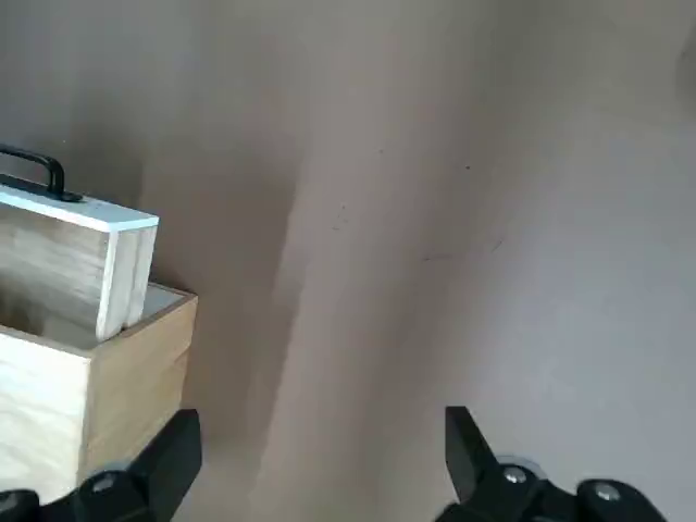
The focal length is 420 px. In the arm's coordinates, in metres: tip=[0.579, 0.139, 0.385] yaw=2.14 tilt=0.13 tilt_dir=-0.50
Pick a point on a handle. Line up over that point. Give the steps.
Handle: pixel (54, 190)
Going straight down, the gripper lands at: (379, 252)
Offset right in the picture ≈ -0.299 m
Offset up in the picture ≈ 0.080 m
Picture right, in the arm's axes = (cos(yaw), sin(yaw)) = (cos(2.14), sin(2.14)) = (-0.539, 0.842)
Picture up, in the arm's axes = (-sin(yaw), cos(yaw)) = (-0.842, -0.539)
Move = offset right × picture right + offset up × picture up = -0.299 × (-0.539, 0.842) + 0.080 × (-0.842, -0.539) = (0.094, -0.295) m
Goal = tip + move = (0.579, 0.139) + (0.094, -0.295) = (0.673, -0.156) m
Length of the move = √(0.094² + (-0.295)²) = 0.310 m
Lined up to begin with (within 0.02 m)? 0.310 ≥ 0.02, so no
